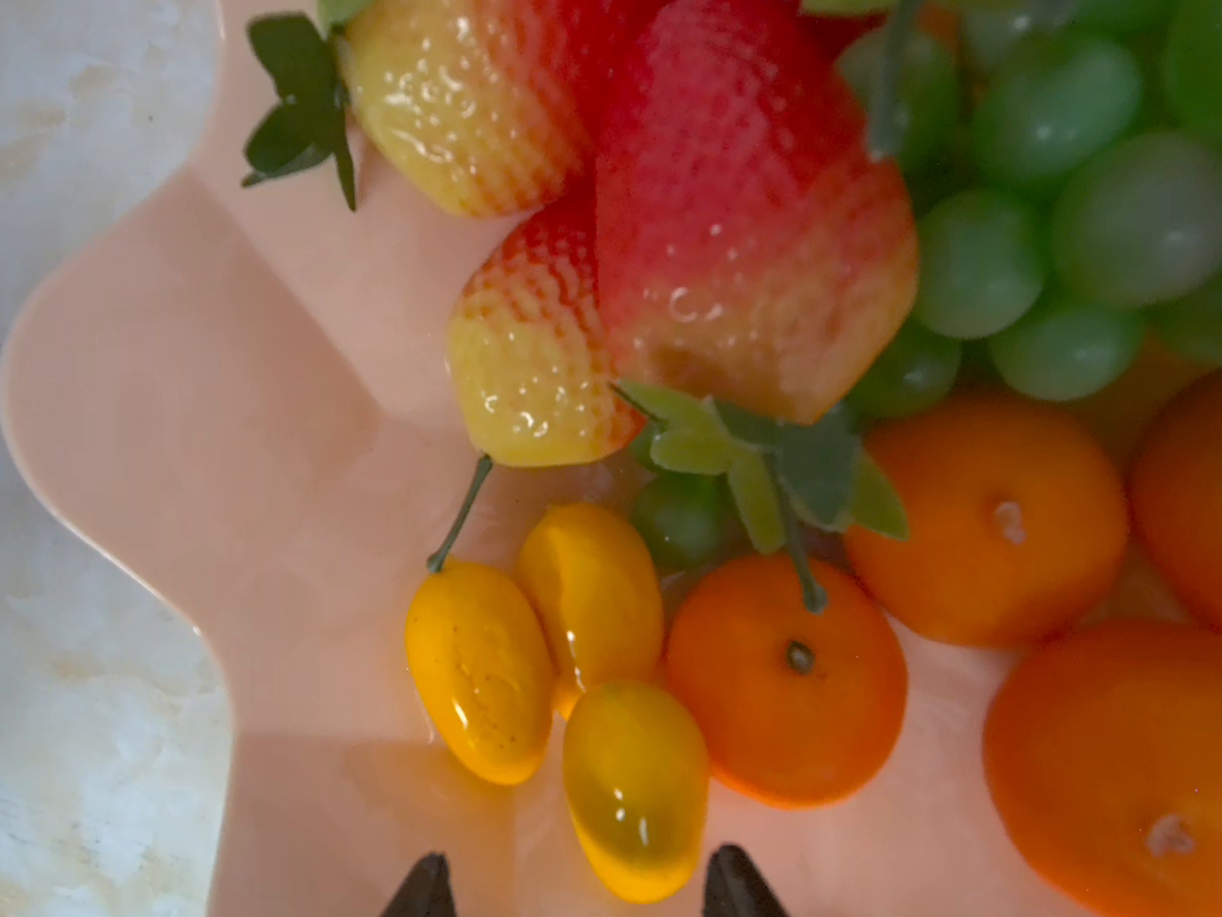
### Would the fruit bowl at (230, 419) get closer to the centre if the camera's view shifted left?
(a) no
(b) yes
(b) yes

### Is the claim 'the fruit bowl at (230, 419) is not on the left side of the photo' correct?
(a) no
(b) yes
(a) no

